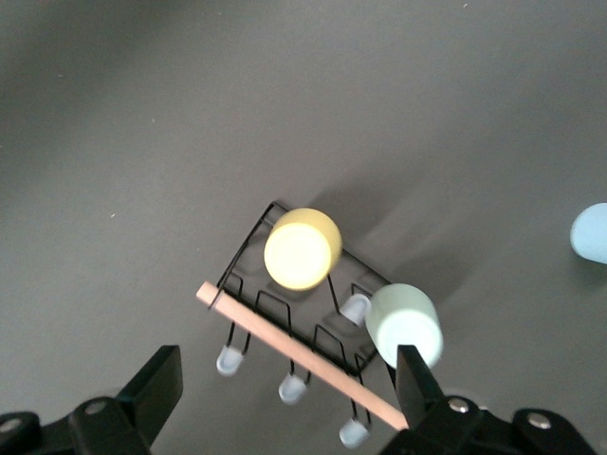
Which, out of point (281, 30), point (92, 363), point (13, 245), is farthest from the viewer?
point (92, 363)

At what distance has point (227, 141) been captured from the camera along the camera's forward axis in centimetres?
43.3

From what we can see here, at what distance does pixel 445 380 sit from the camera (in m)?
0.505

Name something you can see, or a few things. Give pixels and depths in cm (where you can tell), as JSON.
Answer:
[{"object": "light blue cup", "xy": [590, 233], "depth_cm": 44.3}, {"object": "holder", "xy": [285, 321]}]

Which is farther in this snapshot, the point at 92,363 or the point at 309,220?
the point at 92,363

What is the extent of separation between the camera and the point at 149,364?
13.3cm

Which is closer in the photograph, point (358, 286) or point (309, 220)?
point (309, 220)

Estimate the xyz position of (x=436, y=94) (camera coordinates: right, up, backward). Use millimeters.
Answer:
(153, 158, -428)

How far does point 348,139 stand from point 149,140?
0.772ft

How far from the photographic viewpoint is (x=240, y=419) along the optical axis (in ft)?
1.674

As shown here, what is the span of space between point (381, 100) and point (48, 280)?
0.469 meters

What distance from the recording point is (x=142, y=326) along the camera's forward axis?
0.478m

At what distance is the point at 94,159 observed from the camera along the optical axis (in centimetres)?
43.3

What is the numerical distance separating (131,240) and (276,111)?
0.784 ft

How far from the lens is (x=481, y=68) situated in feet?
1.390

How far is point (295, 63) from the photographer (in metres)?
0.417

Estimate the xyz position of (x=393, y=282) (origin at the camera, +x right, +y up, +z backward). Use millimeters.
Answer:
(113, -69, -475)

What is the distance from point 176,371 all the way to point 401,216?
36.0 centimetres
